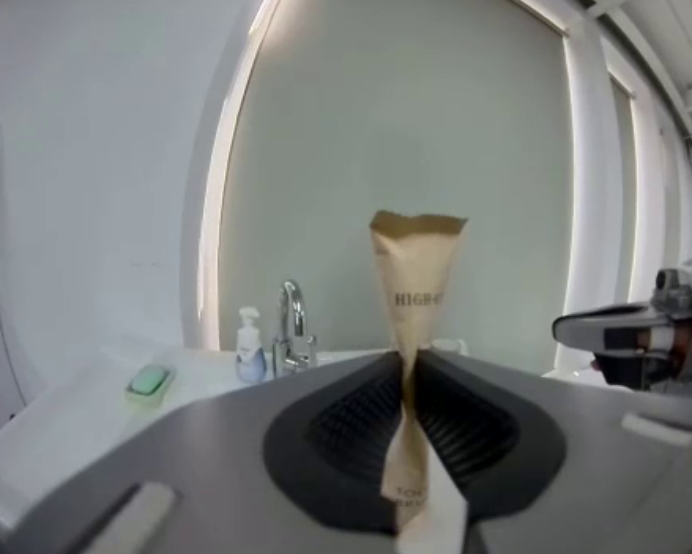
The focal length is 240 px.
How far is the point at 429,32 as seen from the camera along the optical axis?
57.5 cm

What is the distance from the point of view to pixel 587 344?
0.469 ft

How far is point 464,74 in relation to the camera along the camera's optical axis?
2.050 feet

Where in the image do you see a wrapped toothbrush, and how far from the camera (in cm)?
(416,273), 9.6 cm

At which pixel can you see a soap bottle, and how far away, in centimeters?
(249, 344), 48.5 centimeters

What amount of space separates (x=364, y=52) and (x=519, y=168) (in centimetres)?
74.6

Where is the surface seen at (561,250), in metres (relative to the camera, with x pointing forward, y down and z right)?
(0.835, -0.095, 1.016)

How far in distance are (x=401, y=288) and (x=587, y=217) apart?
4.348 feet

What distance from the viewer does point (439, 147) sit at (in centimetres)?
67.3

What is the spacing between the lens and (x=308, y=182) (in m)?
0.651

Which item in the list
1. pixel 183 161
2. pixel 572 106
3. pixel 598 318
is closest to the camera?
pixel 598 318

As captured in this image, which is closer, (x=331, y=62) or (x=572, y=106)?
(x=331, y=62)

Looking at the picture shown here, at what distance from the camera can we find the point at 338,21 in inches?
21.53

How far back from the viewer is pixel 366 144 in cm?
64.7

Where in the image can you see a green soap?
(148, 381)

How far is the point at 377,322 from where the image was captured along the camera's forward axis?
749 mm

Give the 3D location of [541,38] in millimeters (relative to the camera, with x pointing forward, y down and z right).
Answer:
(607, -1296, 1006)

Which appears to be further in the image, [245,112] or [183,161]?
[245,112]

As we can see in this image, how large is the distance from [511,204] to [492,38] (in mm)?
794

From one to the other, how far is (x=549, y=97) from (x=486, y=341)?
48.84 inches
